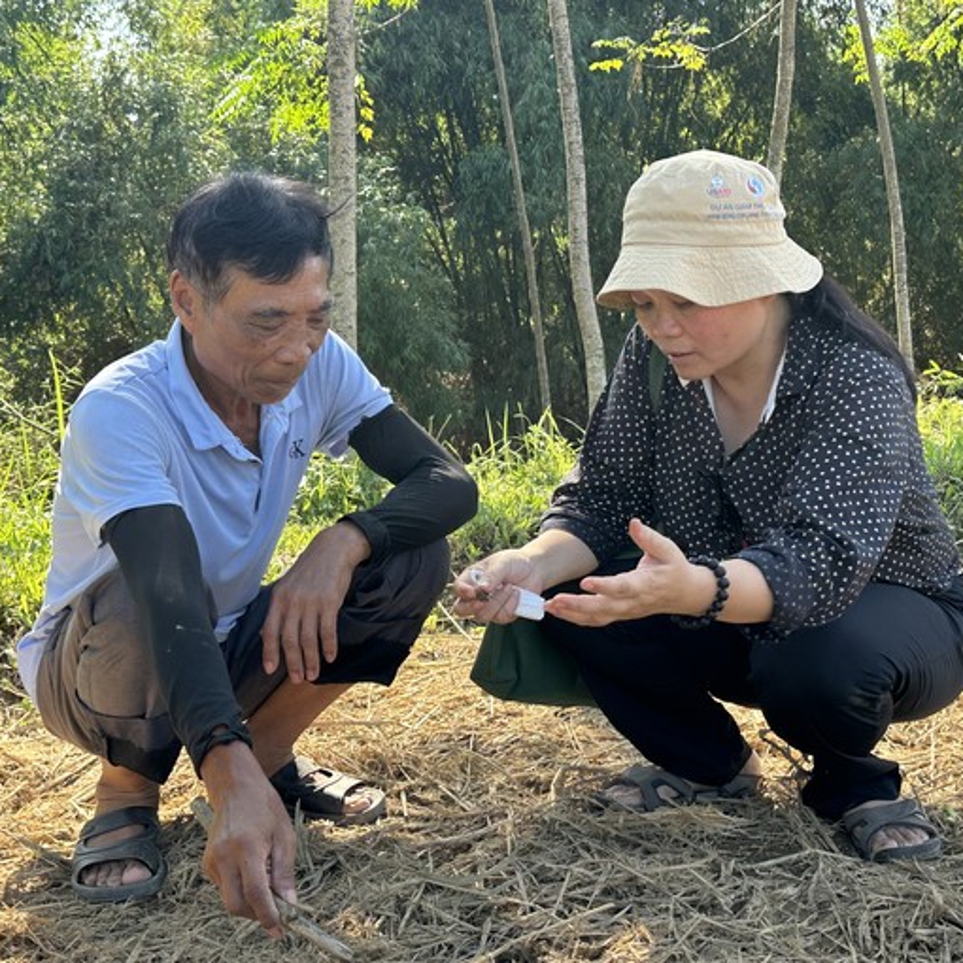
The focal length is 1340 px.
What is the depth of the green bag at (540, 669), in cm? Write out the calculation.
Endpoints: (470, 678), (591, 695)
Physical size ≈ 21.3 cm
Size in the image = sqrt((591 - 470)^2 + (695 - 678)^2) = 122 px
Distance from the camera = focal length * physical size / size in the image = 1340 * 21.3 / 122 = 234.0 cm
